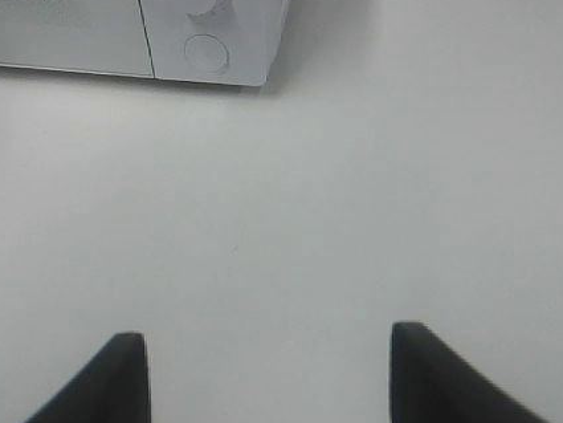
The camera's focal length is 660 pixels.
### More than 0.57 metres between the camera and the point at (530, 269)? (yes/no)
No.

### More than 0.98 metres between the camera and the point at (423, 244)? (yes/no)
No.

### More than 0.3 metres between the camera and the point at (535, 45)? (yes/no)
Yes.

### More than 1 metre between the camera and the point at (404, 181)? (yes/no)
No.

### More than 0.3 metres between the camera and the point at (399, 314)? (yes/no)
Yes.

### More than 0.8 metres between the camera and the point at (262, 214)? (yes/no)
No.

